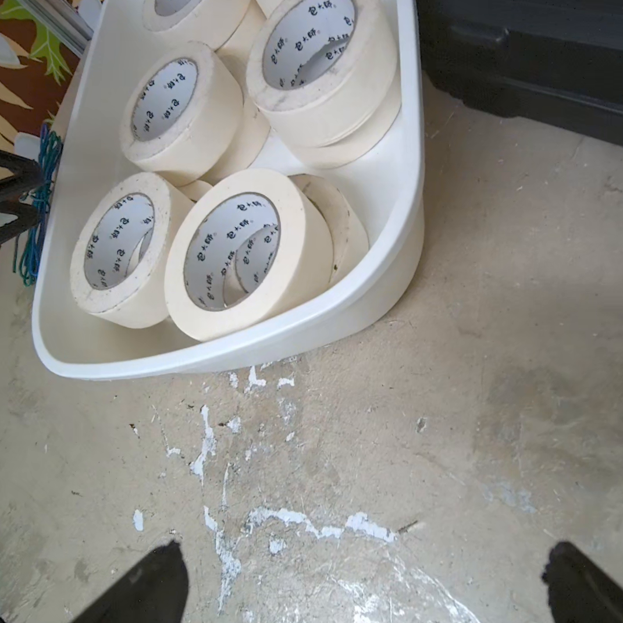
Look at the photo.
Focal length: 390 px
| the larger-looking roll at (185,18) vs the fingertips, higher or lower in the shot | higher |
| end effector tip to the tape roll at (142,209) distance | 31.8 cm |
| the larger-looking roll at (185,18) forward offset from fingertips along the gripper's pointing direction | 35.6 cm |
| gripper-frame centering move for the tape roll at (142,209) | 17.6 cm left, then 3.7 cm up |
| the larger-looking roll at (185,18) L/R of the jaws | left |
